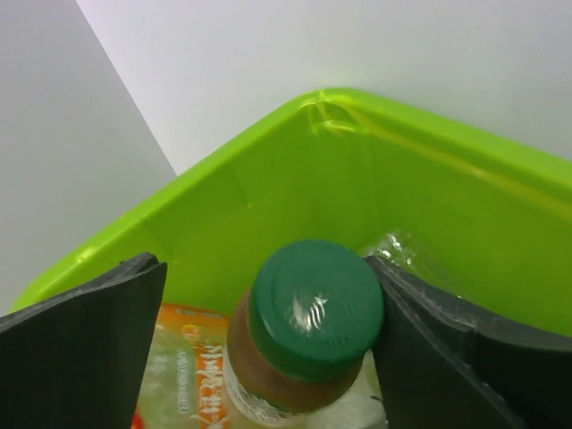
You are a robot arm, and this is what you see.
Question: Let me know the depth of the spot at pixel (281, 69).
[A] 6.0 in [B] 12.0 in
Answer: B

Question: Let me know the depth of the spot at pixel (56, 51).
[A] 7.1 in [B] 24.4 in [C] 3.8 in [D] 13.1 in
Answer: D

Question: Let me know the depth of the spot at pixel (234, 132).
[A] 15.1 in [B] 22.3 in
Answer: A

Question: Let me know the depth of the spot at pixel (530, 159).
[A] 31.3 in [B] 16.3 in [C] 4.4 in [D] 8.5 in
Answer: D

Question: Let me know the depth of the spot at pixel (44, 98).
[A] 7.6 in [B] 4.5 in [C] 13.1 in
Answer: C

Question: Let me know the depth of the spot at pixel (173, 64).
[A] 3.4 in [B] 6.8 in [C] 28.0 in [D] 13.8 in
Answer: D

